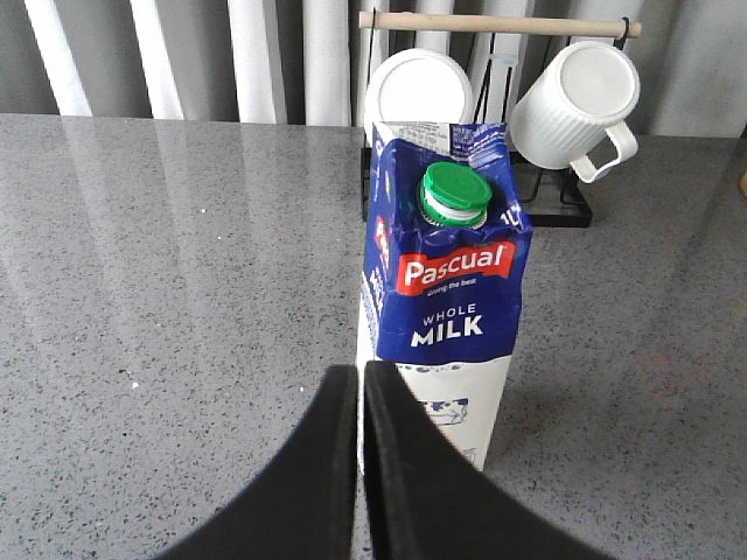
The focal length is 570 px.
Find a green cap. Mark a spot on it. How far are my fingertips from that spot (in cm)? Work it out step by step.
Where the fingertips would meet: at (371, 420), depth ≈ 11.6 cm
Green cap: at (455, 193), depth ≈ 23.9 cm
Ahead = object depth - fingertip depth = 23.9 - 11.6 = 12.3 cm
Right of the fingertips ≈ 3.5 cm
Down from the fingertips ≈ -5.9 cm
Total distance = √(ahead² + right² + down²) = √(12.3² + 3.5² + (-5.9)²) = 14.1 cm
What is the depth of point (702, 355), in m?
0.440
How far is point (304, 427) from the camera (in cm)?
8.7
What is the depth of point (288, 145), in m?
0.674
